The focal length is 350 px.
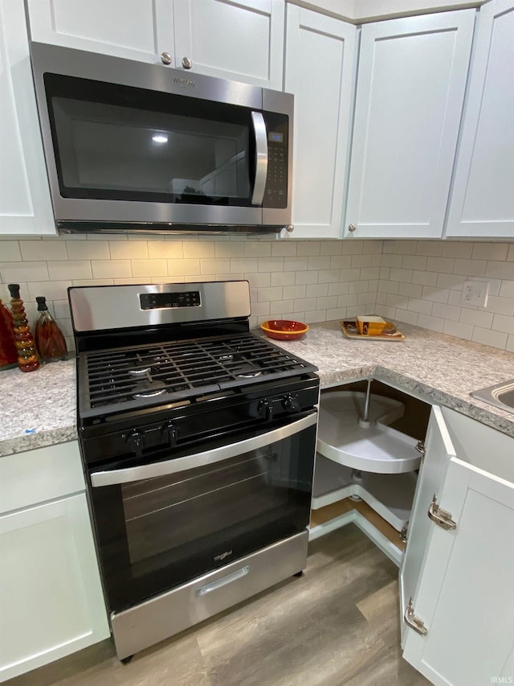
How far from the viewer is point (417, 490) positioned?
125 cm

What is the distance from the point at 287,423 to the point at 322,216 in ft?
2.74

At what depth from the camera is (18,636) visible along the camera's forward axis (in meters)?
1.00

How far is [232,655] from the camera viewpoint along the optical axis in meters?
1.21

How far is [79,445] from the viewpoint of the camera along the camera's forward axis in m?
0.91

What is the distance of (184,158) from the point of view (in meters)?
1.05

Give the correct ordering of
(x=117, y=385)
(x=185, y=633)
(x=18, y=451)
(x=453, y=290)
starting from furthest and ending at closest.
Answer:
(x=453, y=290) > (x=185, y=633) > (x=117, y=385) > (x=18, y=451)

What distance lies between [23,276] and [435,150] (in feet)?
5.22

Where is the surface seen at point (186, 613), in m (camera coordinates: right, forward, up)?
(-0.24, 1.19, -0.92)

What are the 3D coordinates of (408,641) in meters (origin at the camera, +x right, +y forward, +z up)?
(0.48, 1.09, -0.94)

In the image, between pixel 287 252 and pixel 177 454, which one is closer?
pixel 177 454

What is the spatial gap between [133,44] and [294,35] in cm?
55

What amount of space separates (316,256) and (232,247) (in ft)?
1.58

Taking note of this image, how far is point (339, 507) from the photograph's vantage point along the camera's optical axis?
174 centimetres

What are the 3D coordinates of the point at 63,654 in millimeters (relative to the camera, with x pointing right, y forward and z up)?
(-601, 1079, -967)

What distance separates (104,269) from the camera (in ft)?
4.52

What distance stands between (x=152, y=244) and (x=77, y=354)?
1.72 ft

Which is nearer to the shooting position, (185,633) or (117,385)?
(117,385)

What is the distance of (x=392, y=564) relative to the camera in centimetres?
154

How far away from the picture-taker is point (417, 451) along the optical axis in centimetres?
140

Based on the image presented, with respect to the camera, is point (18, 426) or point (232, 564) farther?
point (232, 564)

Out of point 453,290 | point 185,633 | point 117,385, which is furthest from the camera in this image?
point 453,290

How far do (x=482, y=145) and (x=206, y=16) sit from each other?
98 centimetres
